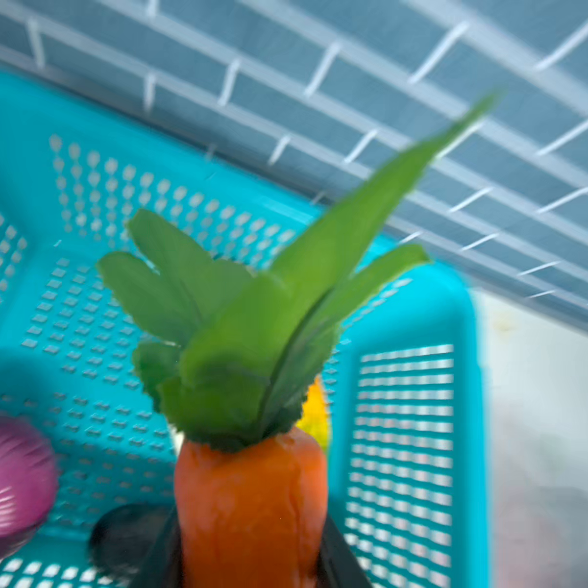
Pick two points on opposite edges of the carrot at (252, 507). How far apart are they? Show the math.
Physical size ≈ 3.2 cm
Edge pixels: (177, 507), (326, 507)
Apparent size = 326 − 177 = 149 px
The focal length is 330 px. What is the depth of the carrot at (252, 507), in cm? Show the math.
Distance from the camera = focal length × physical size / apparent size = 330 × 3.2 / 149 = 7.1 cm
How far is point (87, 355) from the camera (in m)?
0.252
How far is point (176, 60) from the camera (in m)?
0.258
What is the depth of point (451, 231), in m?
0.371
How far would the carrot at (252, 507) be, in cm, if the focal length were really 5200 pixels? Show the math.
Distance from the camera = focal length × physical size / apparent size = 5200 × 3.2 / 149 = 111.7 cm
